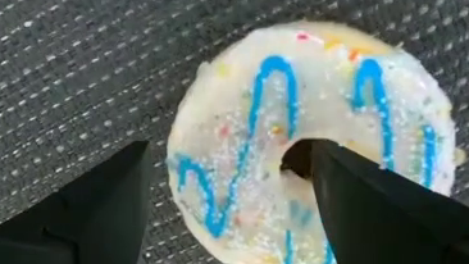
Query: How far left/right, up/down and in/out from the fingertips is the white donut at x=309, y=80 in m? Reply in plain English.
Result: Getting the fingertips onto the white donut requires moving 0.020 m right, 0.020 m up and 0.009 m forward.
